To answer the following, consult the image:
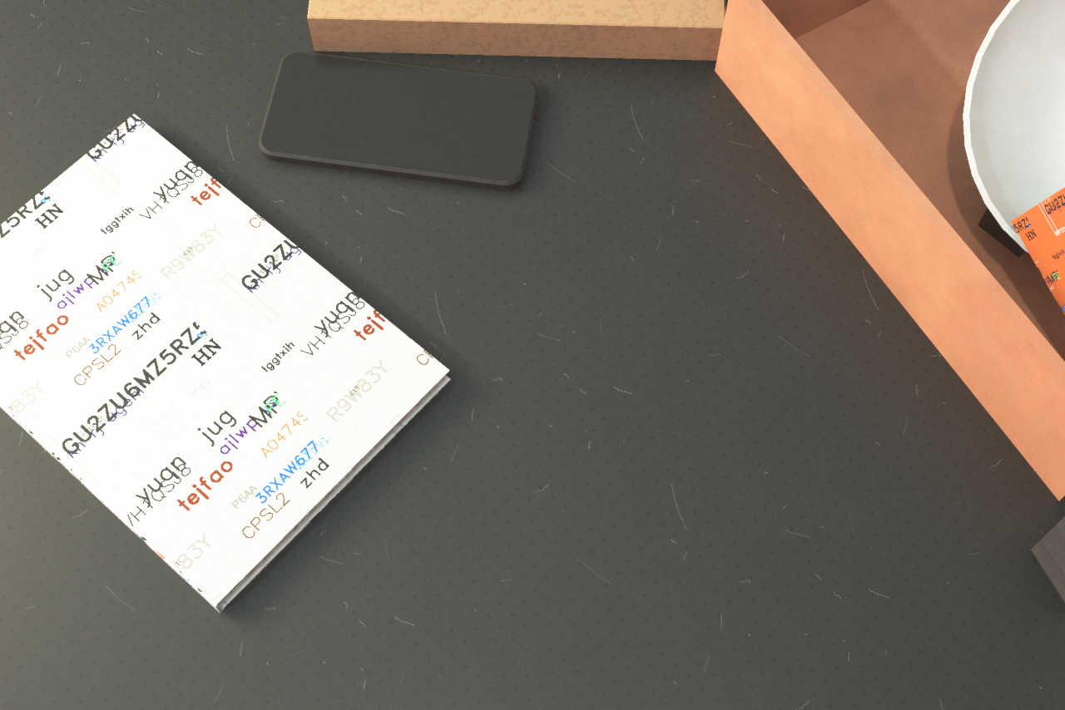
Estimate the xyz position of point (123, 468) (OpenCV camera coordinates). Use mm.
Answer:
(-198, 55, 690)

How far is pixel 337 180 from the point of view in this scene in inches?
30.50

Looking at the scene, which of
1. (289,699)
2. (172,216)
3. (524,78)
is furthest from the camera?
(524,78)

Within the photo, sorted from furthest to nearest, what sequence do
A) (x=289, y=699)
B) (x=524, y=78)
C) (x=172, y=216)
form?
(x=524, y=78)
(x=172, y=216)
(x=289, y=699)

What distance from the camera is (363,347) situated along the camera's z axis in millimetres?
718

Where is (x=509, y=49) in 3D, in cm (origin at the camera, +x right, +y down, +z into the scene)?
(-1.3, -17.3, 80.5)

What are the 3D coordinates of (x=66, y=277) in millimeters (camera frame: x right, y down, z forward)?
(-240, -40, 736)

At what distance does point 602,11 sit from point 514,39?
0.05 meters

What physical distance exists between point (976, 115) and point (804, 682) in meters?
0.29

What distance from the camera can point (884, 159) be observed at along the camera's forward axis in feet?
2.27

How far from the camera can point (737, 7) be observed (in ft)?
2.45

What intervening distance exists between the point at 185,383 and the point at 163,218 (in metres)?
0.10

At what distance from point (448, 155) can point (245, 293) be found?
0.13 metres

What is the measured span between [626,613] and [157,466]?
237 millimetres

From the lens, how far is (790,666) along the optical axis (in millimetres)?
661

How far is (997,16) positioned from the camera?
819mm

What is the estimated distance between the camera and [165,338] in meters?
0.72

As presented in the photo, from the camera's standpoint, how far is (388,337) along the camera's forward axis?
721 millimetres

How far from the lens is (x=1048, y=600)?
674 millimetres

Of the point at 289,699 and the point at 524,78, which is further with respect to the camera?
the point at 524,78

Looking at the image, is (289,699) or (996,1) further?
(996,1)

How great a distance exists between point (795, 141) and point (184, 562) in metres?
0.38
